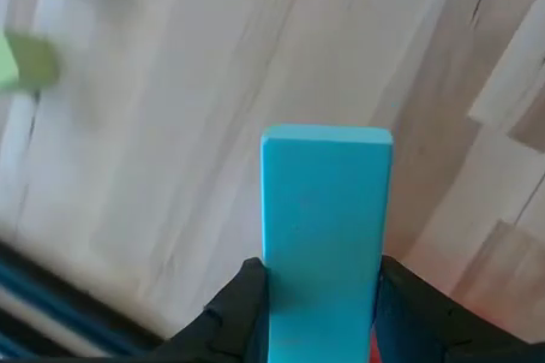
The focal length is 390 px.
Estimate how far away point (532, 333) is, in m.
0.221
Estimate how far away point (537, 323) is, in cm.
22.0
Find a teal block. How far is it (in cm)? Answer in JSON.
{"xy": [324, 161], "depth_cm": 8.9}
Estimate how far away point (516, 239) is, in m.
0.212
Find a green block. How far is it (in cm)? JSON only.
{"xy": [15, 57], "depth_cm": 22.6}
